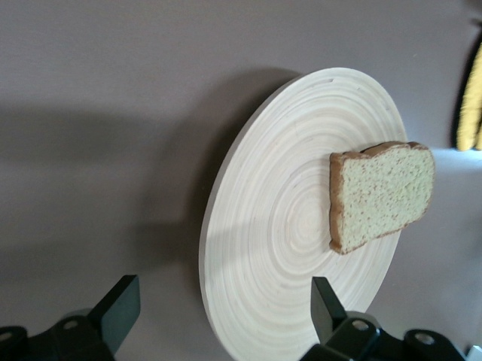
<question>Please estimate the fingertips' distance from the bread at x=380, y=184.</question>
<answer>9.6 inches</answer>
